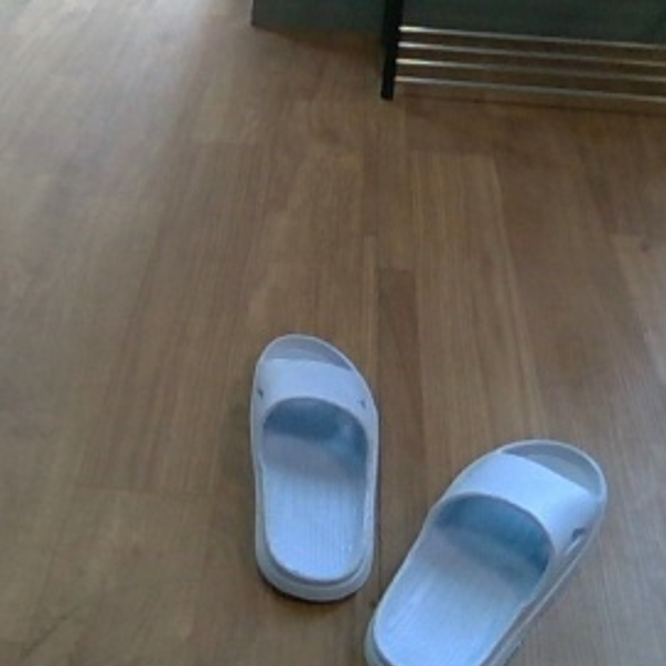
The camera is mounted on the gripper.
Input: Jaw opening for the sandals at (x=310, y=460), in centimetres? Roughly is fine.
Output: around 9 centimetres
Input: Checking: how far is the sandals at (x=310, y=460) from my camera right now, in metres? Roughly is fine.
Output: around 0.70 metres
